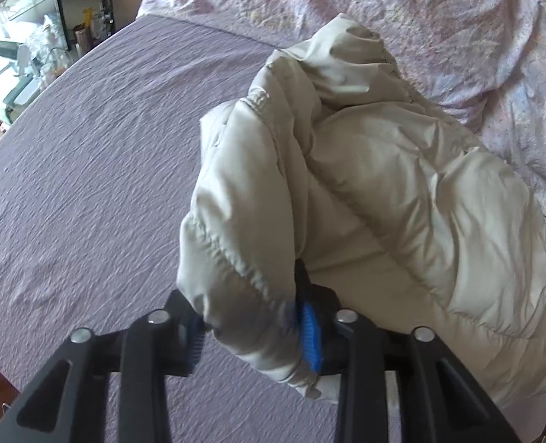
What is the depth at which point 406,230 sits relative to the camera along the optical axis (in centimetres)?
15.2

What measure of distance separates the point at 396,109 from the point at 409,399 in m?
0.18

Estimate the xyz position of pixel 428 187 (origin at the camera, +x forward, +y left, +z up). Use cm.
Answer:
(15.5, -10.5, 2.1)

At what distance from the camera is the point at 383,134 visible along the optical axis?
0.534 feet

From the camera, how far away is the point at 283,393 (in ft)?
0.51

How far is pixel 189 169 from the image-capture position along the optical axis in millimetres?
199

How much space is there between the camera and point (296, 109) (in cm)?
13.6

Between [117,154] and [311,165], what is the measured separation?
0.520ft

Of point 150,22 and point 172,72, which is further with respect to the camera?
point 150,22

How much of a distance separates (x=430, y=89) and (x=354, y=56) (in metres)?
0.22

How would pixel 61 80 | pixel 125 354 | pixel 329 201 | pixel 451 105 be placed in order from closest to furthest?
pixel 125 354 → pixel 329 201 → pixel 61 80 → pixel 451 105

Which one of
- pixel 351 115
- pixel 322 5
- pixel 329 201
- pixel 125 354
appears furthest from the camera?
pixel 322 5

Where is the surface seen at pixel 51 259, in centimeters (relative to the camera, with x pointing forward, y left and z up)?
(14.6, 16.4, -3.3)

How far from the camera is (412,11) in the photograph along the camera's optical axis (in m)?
0.22

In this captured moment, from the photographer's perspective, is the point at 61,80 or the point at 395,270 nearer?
the point at 395,270

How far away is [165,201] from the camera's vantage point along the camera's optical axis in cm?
18.6

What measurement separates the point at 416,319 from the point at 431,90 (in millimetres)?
322

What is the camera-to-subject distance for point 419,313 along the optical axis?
0.480 feet

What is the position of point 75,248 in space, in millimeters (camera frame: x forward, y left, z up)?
(155, 144, -23)

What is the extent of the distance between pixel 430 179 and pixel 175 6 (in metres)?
0.40

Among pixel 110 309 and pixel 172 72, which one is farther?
pixel 172 72

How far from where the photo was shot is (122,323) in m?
0.15

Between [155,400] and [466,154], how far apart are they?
0.782 feet
